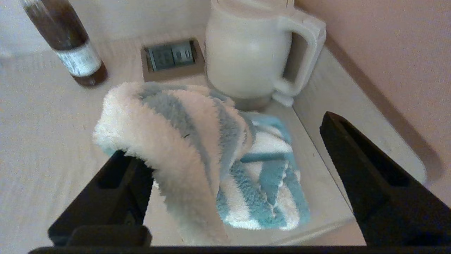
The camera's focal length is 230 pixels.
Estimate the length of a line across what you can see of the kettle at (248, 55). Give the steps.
Physical size ≈ 17.5 cm
Endpoints: (205, 55), (318, 55)
Size in pixels = 318 - 205 = 113 px
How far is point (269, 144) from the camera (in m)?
0.307
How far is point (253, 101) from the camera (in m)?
0.394
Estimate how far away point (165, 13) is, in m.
0.541
